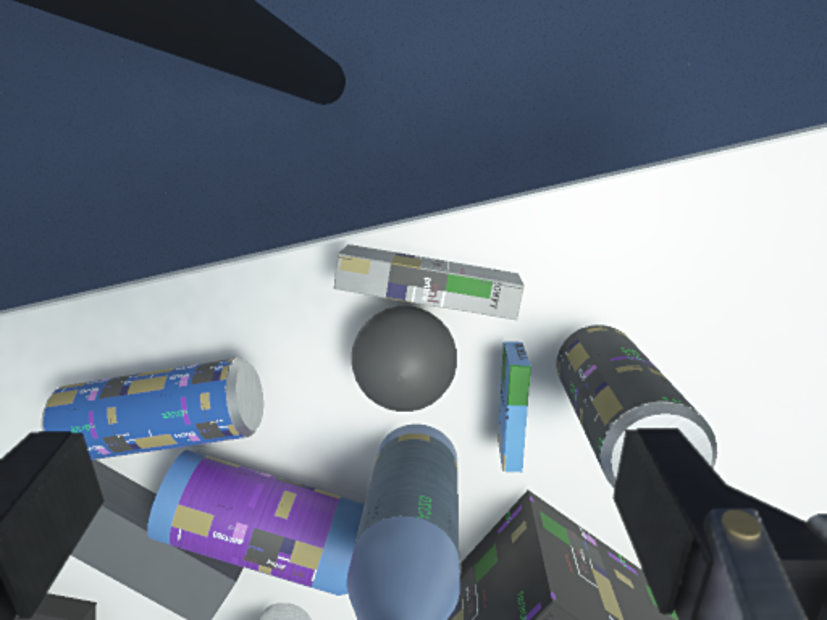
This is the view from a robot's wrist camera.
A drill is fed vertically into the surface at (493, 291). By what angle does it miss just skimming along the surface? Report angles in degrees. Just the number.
90
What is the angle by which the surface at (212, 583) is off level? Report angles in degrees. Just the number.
0
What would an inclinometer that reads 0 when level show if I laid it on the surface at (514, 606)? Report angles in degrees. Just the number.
90
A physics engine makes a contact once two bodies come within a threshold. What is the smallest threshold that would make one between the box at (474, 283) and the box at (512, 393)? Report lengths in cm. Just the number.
2.5
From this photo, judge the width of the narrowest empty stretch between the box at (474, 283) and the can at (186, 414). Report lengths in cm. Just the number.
8.4
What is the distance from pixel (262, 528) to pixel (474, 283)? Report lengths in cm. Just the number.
20.9
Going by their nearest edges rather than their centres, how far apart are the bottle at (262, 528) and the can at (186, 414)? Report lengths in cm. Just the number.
0.6
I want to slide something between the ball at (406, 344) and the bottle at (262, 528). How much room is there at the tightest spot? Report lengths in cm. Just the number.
8.3
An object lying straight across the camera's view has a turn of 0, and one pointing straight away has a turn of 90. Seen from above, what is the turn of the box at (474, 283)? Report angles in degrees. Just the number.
9
